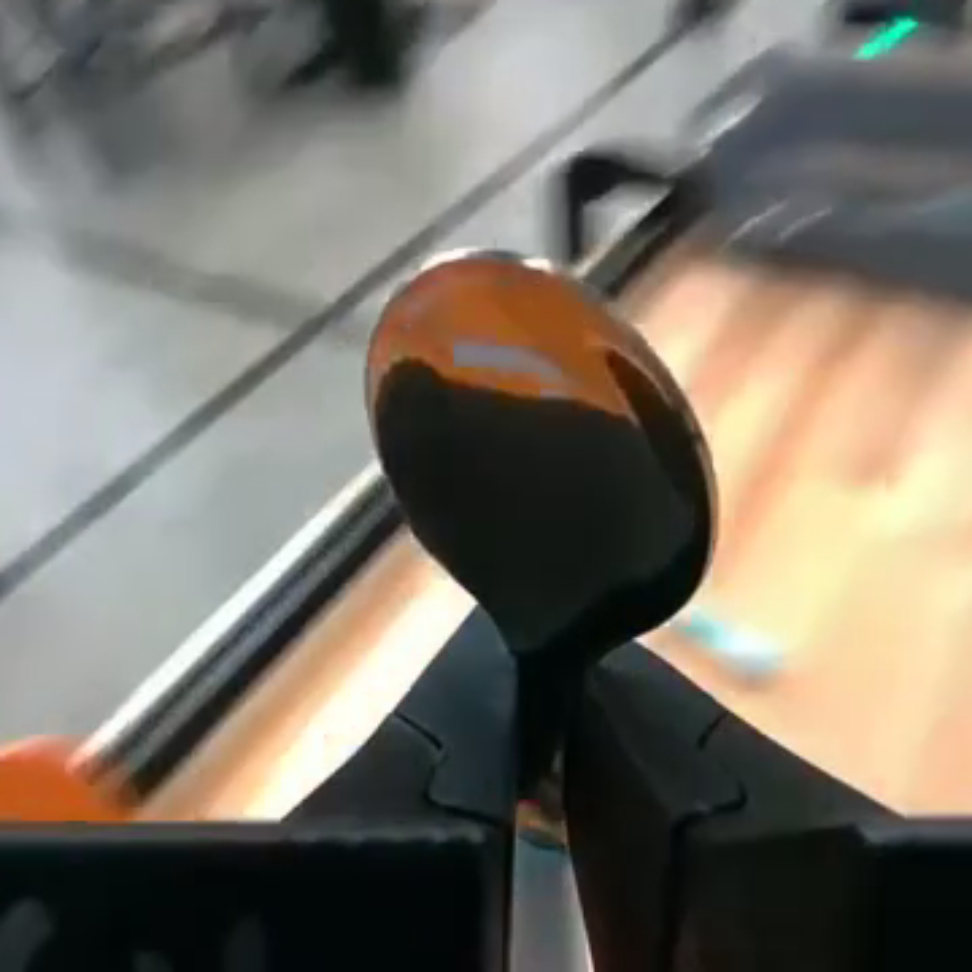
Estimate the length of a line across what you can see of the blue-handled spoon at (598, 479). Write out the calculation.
True span ≈ 2.9 cm
Endpoints: (426, 552), (700, 436)
Span in the image = √((700 − 426)² + (552 − 436)²) = 298 px
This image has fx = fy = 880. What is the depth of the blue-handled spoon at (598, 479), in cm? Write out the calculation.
Depth = focal length × true span / span in the image = 880 × 2.9 / 298 = 8.6 cm
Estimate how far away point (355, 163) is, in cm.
308.3
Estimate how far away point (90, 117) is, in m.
3.495
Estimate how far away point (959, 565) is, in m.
0.351
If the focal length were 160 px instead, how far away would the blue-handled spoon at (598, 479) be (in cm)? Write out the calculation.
Depth = focal length × true span / span in the image = 160 × 2.9 / 298 = 1.6 cm
